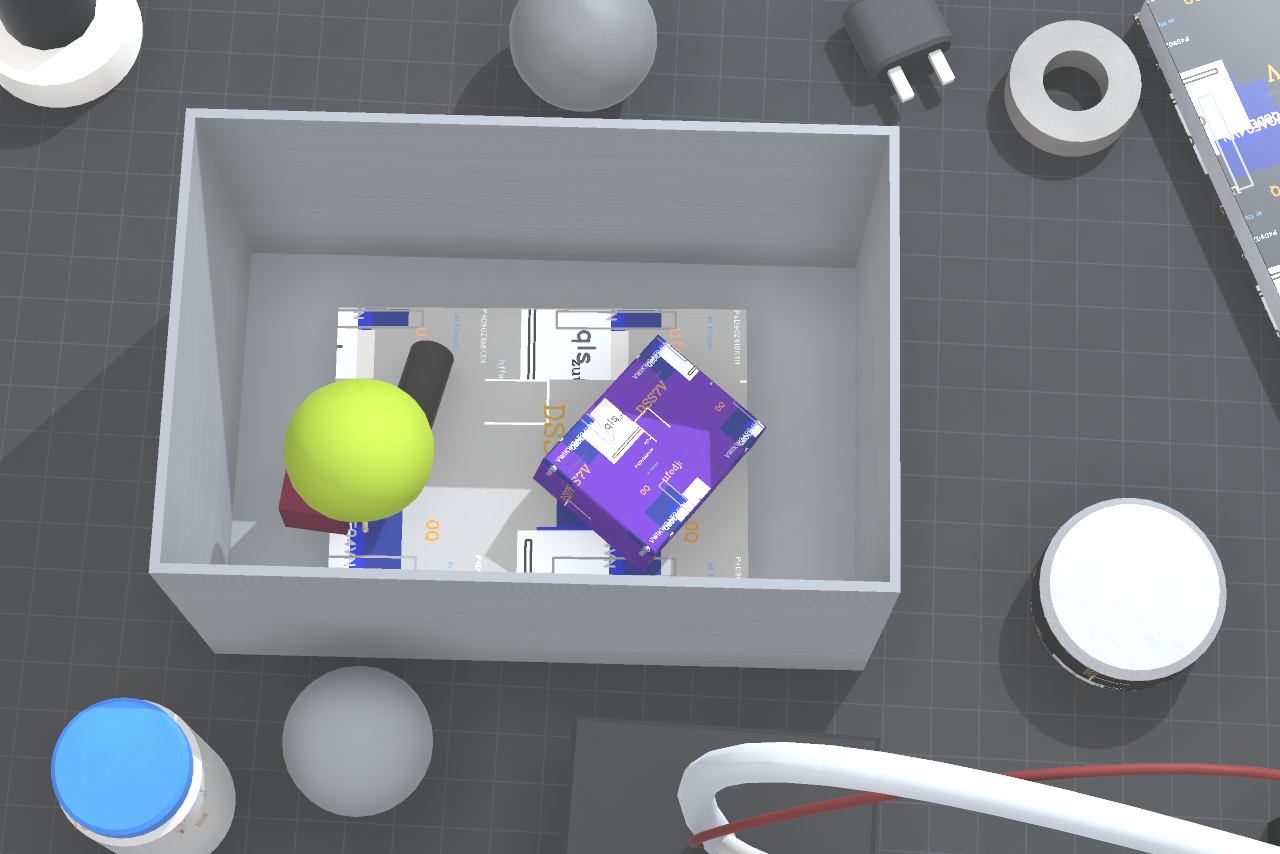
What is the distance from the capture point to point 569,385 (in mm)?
1199

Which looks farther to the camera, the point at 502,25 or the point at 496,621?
the point at 502,25

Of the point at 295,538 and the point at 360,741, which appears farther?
the point at 295,538

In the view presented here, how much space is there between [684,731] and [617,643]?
0.11 meters

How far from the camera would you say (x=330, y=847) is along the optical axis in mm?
1160

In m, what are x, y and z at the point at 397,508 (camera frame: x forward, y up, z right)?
(1.103, -0.035, -0.105)

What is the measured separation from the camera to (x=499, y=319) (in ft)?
3.96

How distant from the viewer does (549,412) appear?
1.20 metres

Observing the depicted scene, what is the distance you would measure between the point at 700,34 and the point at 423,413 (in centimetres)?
27.6

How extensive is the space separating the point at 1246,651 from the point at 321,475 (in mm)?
437

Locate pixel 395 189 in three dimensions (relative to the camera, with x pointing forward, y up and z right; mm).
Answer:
(1149, 107, -110)

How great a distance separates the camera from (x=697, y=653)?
1154 millimetres

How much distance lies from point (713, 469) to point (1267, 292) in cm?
28.8

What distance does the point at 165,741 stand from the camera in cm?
105.3

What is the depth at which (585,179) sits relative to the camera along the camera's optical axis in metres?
1.13

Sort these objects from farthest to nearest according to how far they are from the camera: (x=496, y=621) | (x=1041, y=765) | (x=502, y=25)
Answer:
(x=502, y=25) → (x=1041, y=765) → (x=496, y=621)

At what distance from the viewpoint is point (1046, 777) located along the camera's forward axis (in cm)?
87.7
